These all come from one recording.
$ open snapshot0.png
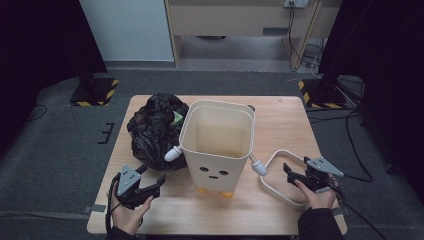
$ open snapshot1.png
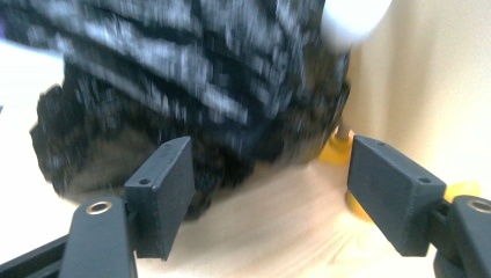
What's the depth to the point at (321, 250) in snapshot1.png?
Roughly 0.212 metres
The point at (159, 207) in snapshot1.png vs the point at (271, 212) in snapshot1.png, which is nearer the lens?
The point at (159, 207) in snapshot1.png
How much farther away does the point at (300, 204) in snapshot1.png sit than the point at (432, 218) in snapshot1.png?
Roughly 0.177 metres
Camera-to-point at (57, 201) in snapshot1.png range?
Roughly 0.244 metres
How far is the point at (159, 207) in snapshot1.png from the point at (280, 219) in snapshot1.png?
Roughly 0.182 metres
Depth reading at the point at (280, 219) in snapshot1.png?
Roughly 0.233 metres
